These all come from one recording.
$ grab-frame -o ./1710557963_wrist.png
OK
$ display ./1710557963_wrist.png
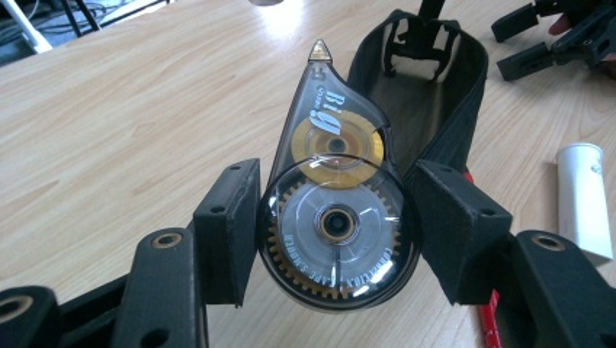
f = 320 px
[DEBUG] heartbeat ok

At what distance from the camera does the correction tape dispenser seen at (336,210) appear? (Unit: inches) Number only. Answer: 3.6
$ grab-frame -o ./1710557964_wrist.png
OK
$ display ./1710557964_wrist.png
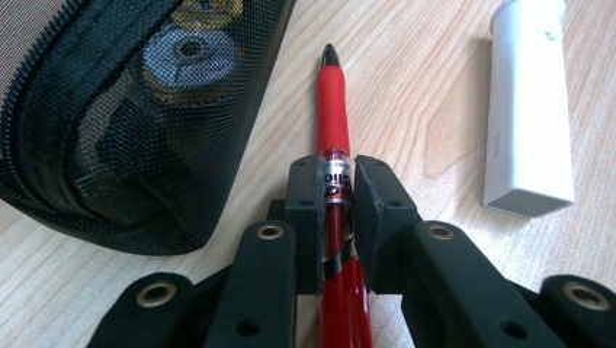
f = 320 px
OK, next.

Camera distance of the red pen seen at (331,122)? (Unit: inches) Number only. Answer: 4.0
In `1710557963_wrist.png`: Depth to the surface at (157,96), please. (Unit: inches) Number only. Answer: 11.7
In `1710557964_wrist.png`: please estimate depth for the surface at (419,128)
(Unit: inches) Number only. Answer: 5.0
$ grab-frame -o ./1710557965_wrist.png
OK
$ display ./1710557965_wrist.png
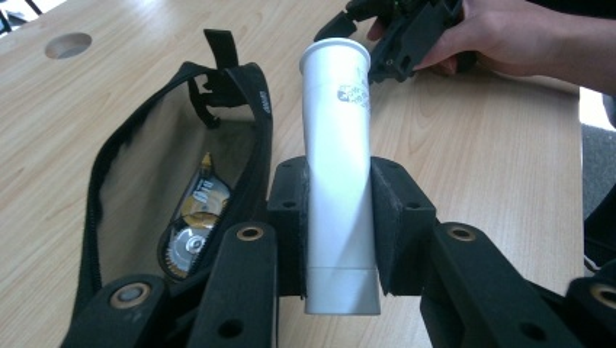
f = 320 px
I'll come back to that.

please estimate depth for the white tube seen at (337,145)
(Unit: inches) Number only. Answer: 3.9
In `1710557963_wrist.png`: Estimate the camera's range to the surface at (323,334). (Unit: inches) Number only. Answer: 6.8
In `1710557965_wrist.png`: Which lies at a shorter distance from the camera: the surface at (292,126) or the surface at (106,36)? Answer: surface at (292,126)
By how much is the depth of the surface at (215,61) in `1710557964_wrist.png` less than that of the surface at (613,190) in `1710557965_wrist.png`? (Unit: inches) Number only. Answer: 11.7
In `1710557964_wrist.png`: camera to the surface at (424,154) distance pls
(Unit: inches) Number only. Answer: 4.8
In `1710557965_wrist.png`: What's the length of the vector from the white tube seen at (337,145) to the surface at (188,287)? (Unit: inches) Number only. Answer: 2.3
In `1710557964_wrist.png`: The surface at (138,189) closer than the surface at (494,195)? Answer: yes
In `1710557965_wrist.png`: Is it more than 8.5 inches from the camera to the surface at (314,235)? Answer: no
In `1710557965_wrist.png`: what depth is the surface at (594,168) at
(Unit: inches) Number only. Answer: 39.7
